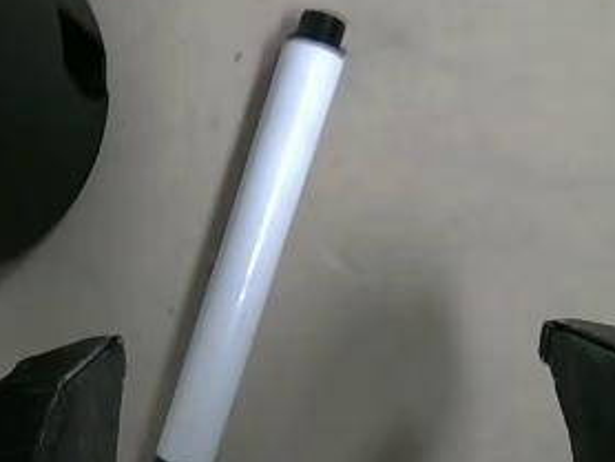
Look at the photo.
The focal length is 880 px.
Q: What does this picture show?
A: A white marker-like stick with black ends lies on a pale greyish surface, with a dark rounded object at the top left and dark gripper fingers at the lower left and right edges.
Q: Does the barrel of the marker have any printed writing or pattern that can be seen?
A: No, the visible part of the barrel is plain and glossy, with no writing or pattern.
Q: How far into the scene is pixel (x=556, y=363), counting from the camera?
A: Around 10.5cm.
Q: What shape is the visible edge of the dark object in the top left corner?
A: Rounded, like part of a circle
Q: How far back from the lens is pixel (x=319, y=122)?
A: 12.7cm from the camera.
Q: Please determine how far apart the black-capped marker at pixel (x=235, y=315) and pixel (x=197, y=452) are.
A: Estimated: 2.1cm.
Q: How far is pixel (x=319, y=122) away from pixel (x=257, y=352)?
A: It comes to 3.6cm.
